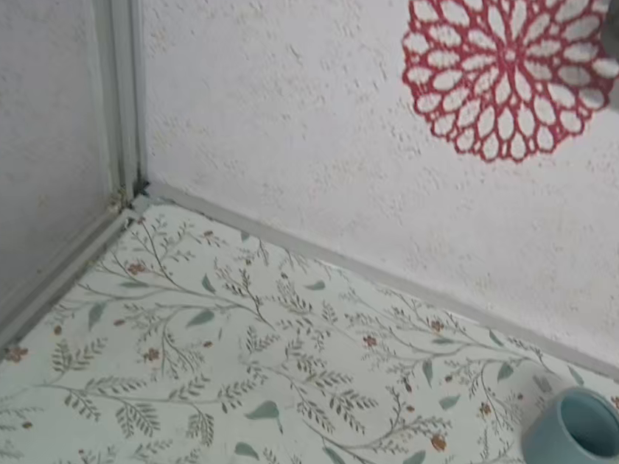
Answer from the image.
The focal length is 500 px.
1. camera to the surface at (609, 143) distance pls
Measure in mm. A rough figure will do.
479 millimeters
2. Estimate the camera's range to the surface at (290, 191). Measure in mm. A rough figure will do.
638 millimeters
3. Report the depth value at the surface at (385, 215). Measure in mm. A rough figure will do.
613 millimeters
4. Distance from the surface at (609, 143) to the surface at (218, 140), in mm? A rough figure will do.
439 millimeters
